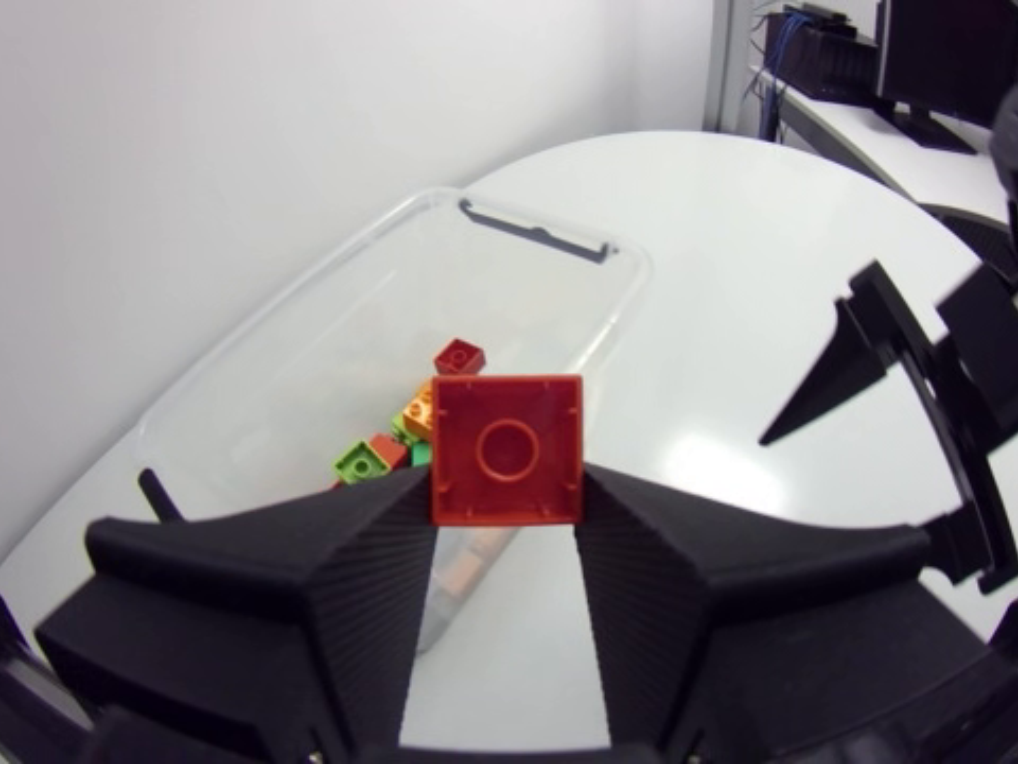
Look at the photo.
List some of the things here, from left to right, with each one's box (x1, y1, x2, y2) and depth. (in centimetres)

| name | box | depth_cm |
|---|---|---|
| clear plastic container | [136, 189, 651, 649] | 28.5 |
| green toy brick | [333, 441, 390, 484] | 33.8 |
| orange toy brick | [403, 380, 433, 439] | 36.9 |

